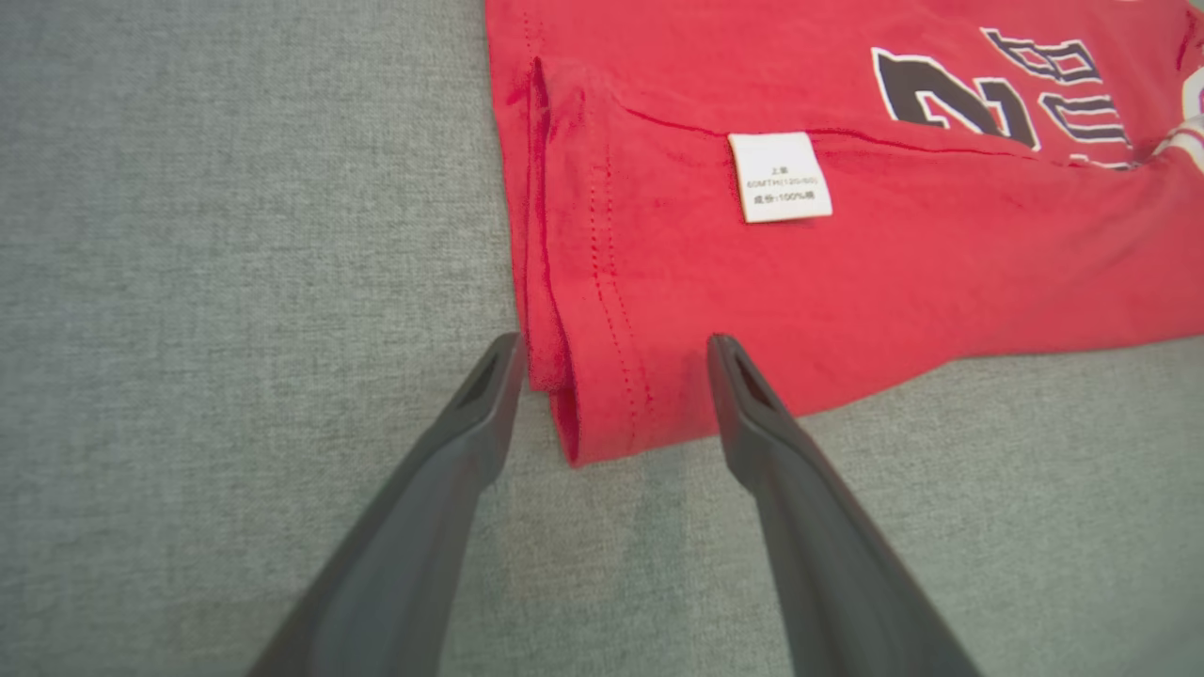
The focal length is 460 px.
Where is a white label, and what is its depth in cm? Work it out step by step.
Location: (784, 186)
Endpoints: (772, 133), (789, 219)
Size in the image = sqrt((789 - 772)**2 + (219 - 133)**2) = 88 px
Actual size ~ 2.9 cm
Depth = focal length * actual size / size in the image = 460 * 2.9 / 88 = 15.2 cm
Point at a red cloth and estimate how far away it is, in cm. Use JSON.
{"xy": [997, 247], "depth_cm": 15.5}
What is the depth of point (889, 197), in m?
0.155
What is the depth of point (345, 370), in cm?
11.1
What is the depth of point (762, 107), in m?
0.151
